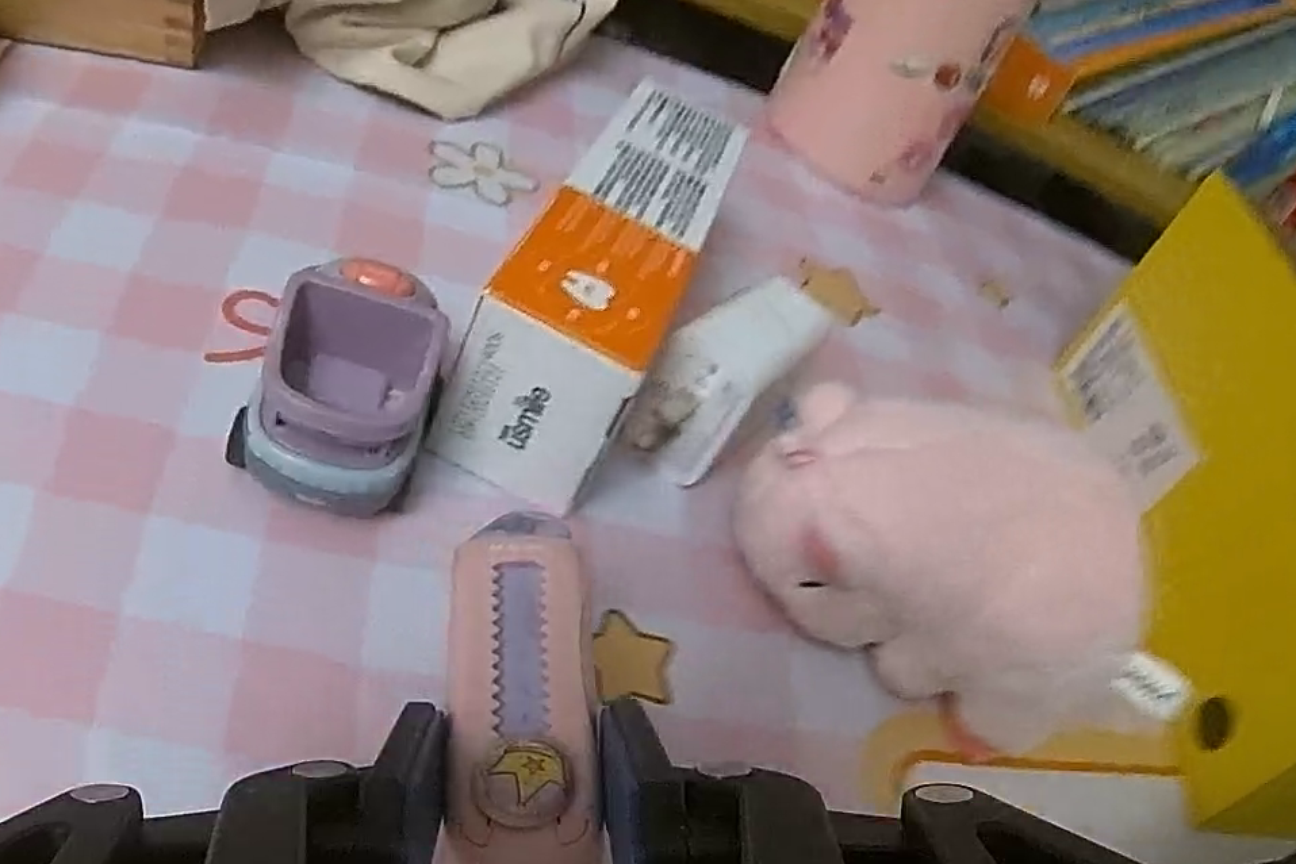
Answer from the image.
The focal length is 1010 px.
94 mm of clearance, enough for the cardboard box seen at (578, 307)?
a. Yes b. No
a
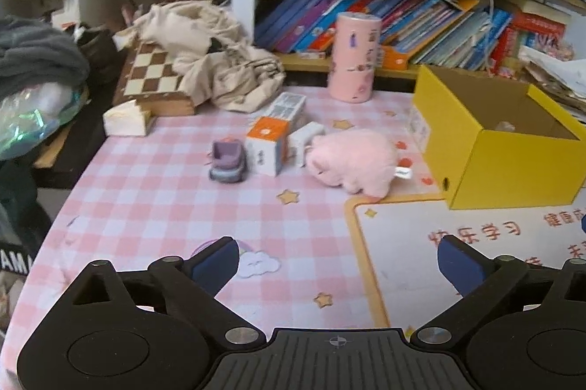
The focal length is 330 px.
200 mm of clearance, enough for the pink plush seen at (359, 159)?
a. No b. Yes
b
